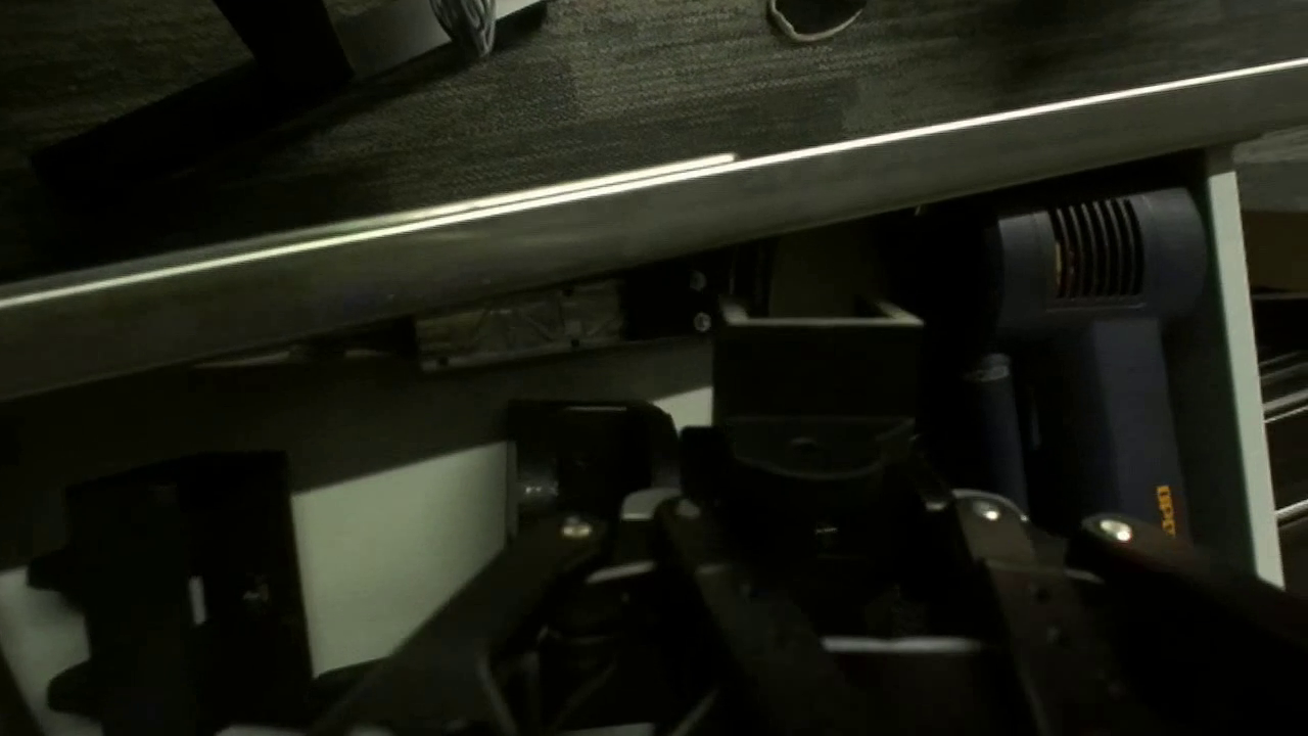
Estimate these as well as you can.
What's the actual width across the dark box at (819, 379)?
[A] 4 cm
[B] 2 cm
=> B
Tell me how far into the scene the dark box at (819, 379) sits, measured from the camera.
[A] 15 cm
[B] 9 cm
[C] 25 cm
[D] 41 cm
=> A
Check the length of the dark box at (819, 379).
[A] 4 cm
[B] 2 cm
=> A
